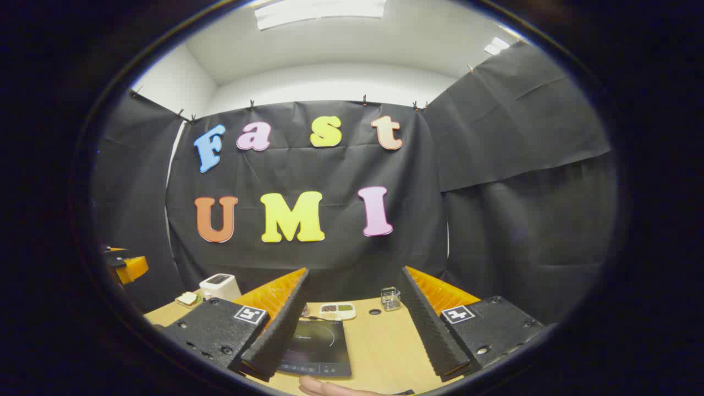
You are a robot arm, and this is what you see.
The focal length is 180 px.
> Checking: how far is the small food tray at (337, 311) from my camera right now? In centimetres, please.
About 65.4 cm.
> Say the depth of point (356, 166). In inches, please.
About 40.7 in.
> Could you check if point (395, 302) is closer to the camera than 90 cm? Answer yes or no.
Yes.
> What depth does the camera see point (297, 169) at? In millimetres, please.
About 999 mm.
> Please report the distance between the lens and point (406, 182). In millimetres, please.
About 1035 mm.
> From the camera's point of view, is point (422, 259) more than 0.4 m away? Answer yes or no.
Yes.
